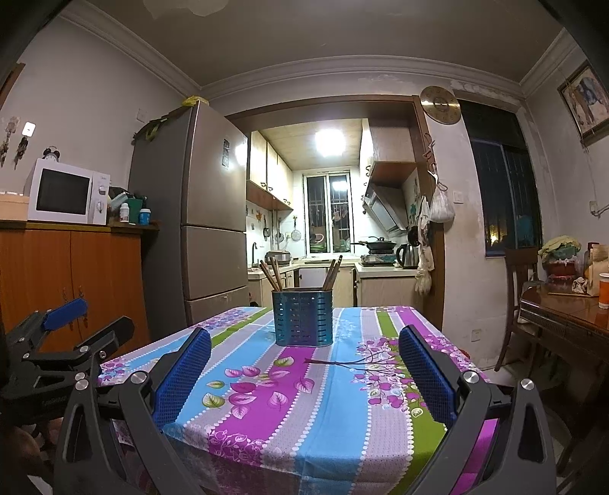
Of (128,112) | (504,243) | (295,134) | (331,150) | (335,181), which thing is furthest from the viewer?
(335,181)

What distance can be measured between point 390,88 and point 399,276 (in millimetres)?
1498

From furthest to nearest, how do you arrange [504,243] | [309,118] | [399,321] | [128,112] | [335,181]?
[335,181]
[309,118]
[504,243]
[128,112]
[399,321]

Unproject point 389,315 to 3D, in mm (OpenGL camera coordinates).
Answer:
(301, -198, -771)

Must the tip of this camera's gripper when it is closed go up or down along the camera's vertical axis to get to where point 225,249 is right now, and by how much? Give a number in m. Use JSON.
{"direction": "up", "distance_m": 0.089}

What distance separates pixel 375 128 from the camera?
168.6 centimetres

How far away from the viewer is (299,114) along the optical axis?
1630mm

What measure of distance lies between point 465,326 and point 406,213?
1322mm

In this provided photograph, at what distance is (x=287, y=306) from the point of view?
55.7cm

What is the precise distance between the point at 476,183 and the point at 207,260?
71.71 inches

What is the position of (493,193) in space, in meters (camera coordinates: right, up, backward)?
(1.467, 0.507, -1.314)

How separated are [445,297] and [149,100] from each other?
2557 mm

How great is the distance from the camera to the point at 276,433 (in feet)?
0.786

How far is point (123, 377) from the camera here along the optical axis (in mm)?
318

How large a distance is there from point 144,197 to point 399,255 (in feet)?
6.146

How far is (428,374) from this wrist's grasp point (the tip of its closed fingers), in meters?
0.072

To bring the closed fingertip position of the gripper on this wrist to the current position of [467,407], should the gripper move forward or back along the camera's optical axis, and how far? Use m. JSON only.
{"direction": "back", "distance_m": 0.079}

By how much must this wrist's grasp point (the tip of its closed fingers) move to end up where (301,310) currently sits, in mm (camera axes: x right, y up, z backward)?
(-6, -84, -422)

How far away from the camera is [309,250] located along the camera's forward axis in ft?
12.658

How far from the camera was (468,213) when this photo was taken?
1.310 meters

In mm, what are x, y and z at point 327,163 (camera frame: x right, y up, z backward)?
(382, 1510, -3494)

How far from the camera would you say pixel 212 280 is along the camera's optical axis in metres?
1.140

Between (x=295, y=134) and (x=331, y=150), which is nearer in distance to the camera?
(x=295, y=134)

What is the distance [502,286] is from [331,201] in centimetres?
295.4

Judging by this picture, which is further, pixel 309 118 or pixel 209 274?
pixel 309 118

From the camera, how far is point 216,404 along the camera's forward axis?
299 millimetres
